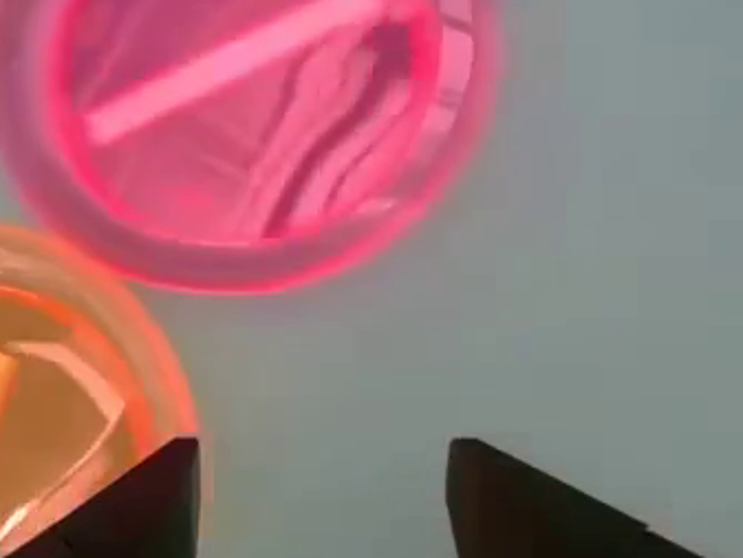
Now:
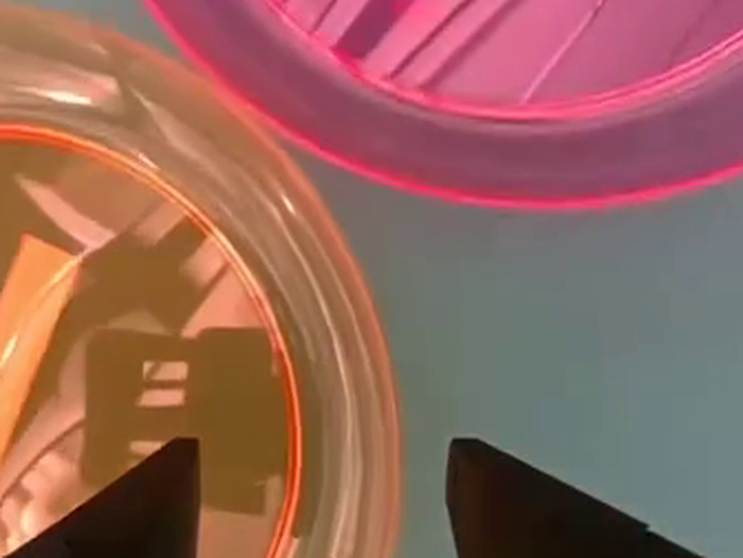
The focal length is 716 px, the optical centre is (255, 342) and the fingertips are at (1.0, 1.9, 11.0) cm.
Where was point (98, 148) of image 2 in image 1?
[18, 293]
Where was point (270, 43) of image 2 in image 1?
[104, 225]
